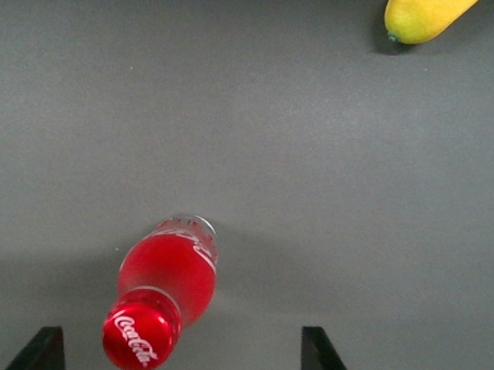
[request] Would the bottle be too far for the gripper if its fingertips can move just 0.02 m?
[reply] yes
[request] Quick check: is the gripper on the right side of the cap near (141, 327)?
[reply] yes
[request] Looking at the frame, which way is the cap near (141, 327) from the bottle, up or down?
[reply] down
